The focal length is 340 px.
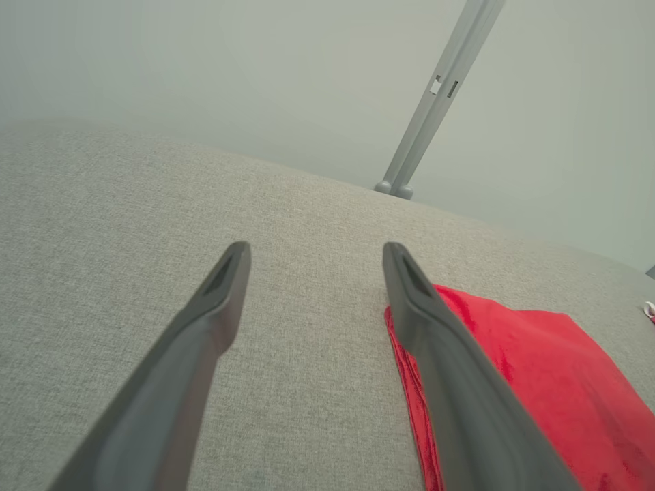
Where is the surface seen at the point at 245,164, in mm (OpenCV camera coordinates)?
(-104, -103, 414)

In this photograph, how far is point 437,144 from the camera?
757 mm

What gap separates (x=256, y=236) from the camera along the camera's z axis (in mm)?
308

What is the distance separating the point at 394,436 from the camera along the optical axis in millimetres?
217

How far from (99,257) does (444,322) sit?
252 mm

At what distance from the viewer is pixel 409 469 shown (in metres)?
0.20

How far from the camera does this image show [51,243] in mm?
233

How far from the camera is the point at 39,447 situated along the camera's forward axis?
152mm

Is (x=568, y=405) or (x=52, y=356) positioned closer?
(x=52, y=356)

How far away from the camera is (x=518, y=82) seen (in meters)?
0.67

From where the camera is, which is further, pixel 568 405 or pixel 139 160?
pixel 139 160

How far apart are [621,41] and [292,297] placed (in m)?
0.79

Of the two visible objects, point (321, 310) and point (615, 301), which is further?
point (615, 301)

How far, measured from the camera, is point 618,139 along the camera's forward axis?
30.08 inches

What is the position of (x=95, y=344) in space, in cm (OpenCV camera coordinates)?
(-14.1, 6.0, 19.3)

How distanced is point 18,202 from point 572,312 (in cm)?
56.1

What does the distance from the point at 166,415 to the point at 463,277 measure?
35.2 centimetres

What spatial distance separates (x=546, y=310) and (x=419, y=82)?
1.637ft

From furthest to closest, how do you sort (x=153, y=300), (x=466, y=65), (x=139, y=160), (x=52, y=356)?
1. (x=466, y=65)
2. (x=139, y=160)
3. (x=153, y=300)
4. (x=52, y=356)

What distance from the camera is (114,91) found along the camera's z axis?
1.988 ft

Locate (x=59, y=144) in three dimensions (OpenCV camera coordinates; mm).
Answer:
(-284, -107, 326)

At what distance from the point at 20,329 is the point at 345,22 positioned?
0.64 meters

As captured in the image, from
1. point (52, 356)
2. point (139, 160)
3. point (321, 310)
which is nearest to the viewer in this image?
point (52, 356)
